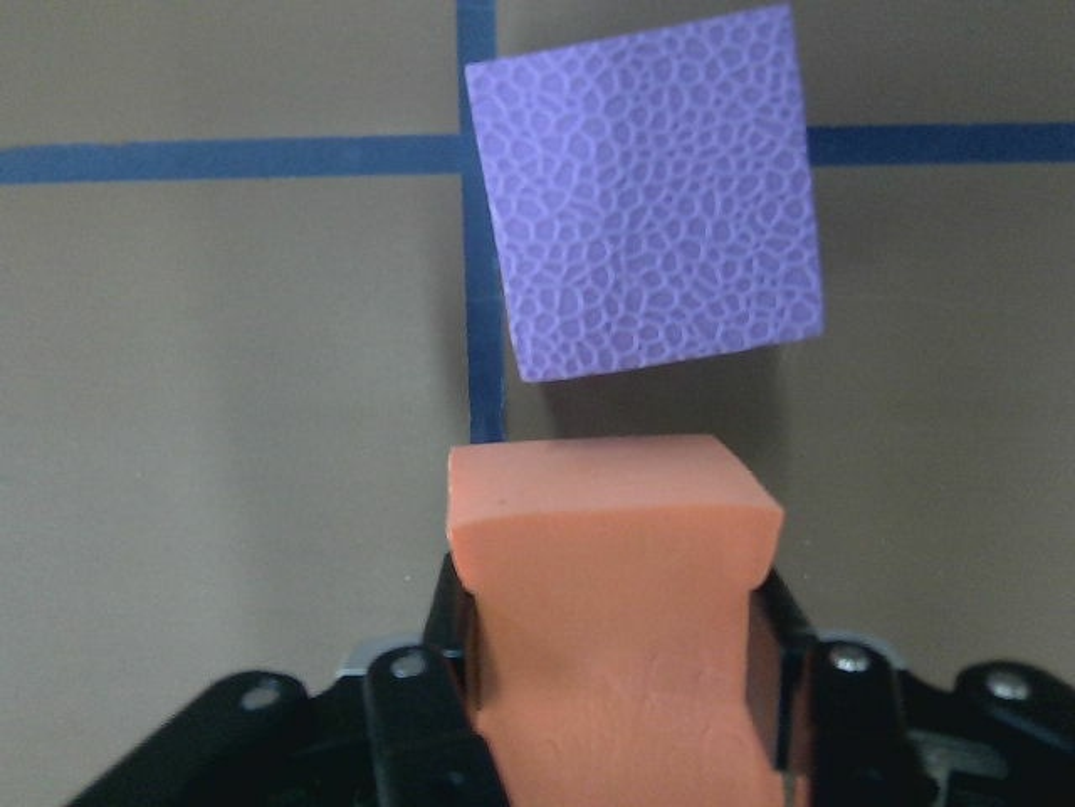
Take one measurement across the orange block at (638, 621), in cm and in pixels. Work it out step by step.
Physical size ≈ 4.7 cm
Edge pixels: (477, 621), (746, 621)
Size in pixels = 746 − 477 = 269 px
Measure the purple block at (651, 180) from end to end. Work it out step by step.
Physical size ≈ 5.7 cm
Edge pixels: (626, 35), (683, 358)
Size in pixels = √((683 − 626)² + (358 − 35)²) = 328 px
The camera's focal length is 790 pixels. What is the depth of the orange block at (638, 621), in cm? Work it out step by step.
Distance = focal length × physical size / size in pixels = 790 × 4.7 / 269 = 13.8 cm
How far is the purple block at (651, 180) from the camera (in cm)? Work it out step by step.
Distance = focal length × physical size / size in pixels = 790 × 5.7 / 328 = 13.7 cm
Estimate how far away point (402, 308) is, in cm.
21.3
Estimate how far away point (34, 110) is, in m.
0.20
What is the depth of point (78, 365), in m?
0.22
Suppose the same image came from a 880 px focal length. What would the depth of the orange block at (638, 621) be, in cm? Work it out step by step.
Distance = focal length × physical size / size in pixels = 880 × 4.7 / 269 = 15.4 cm
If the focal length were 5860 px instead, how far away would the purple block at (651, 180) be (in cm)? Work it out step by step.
Distance = focal length × physical size / size in pixels = 5860 × 5.7 / 328 = 101.8 cm
